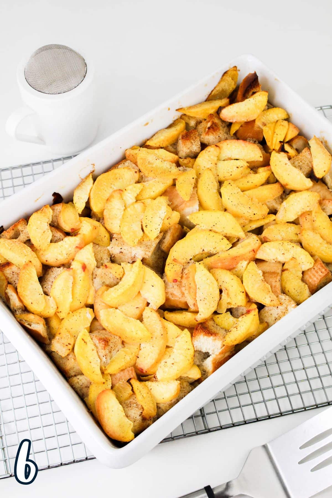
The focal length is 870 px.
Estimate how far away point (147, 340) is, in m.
0.828
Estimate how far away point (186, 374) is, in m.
0.828
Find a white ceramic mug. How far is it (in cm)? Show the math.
Position in the image: (58, 115)
Opposite edges: (9, 116), (98, 114)
Apparent size = sqrt((98 - 9)^2 + (116 - 114)^2) = 89 px
Physical size: about 9.8 cm
Depth = focal length * physical size / apparent size = 870 * 9.8 / 89 = 95.8 cm
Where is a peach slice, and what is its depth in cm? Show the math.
Position in the image: (152, 345)
Opposite edges: (147, 374), (156, 311)
Apparent size = sqrt((156 - 147)^2 + (374 - 311)^2) = 64 px
Physical size: about 6.1 cm
Depth = focal length * physical size / apparent size = 870 * 6.1 / 64 = 82.9 cm
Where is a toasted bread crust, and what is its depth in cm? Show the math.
Position in the image: (106, 345)
Opposite edges: (101, 330), (110, 360)
Apparent size = sqrt((110 - 101)^2 + (360 - 330)^2) = 31 px
Physical size: about 3.0 cm
Depth = focal length * physical size / apparent size = 870 * 3.0 / 31 = 84.2 cm
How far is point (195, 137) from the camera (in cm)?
92.2
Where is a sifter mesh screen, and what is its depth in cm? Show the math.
Position in the image: (55, 69)
Opposite edges: (24, 72), (86, 66)
Apparent size = sqrt((86 - 24)^2 + (72 - 66)^2) = 62 px
Physical size: about 6.6 cm
Depth = focal length * physical size / apparent size = 870 * 6.6 / 62 = 92.6 cm
